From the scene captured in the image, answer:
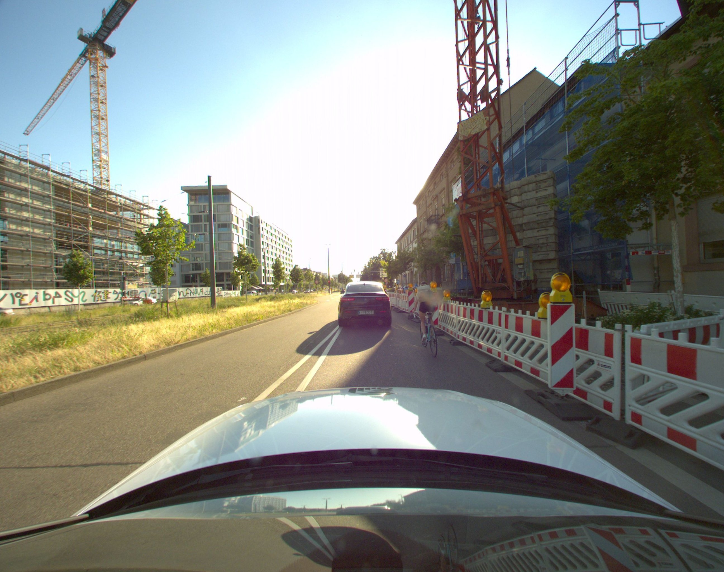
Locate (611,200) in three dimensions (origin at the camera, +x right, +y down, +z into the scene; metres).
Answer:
(5.53, -1.88, 6.13)

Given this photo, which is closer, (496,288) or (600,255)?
(496,288)

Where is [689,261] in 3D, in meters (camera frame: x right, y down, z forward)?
(9.66, -0.67, 8.12)

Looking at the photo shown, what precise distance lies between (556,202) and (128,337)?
35.7 feet

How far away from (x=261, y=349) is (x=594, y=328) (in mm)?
6419

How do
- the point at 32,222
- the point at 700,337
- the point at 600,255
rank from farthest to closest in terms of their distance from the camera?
1. the point at 32,222
2. the point at 600,255
3. the point at 700,337

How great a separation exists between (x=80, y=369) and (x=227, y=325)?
5.39 m

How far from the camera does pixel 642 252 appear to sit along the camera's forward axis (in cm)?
824

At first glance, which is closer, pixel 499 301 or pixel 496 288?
pixel 499 301

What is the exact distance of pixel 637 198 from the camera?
19.8 feet

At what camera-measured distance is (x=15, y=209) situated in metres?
36.3

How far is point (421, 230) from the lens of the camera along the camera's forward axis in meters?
42.7

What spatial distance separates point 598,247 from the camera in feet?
30.6

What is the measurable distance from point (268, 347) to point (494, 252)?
7.71m

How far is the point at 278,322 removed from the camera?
1191 centimetres

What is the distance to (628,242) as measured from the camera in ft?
32.6

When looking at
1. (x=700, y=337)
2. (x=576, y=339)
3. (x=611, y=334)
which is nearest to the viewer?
(x=700, y=337)

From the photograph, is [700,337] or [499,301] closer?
[700,337]

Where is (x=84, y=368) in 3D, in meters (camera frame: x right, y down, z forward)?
(-5.16, 1.52, 4.94)

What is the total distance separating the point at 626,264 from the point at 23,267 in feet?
199

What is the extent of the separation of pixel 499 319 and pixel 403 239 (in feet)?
181

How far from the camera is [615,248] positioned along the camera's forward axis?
28.7 ft

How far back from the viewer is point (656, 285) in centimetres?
899
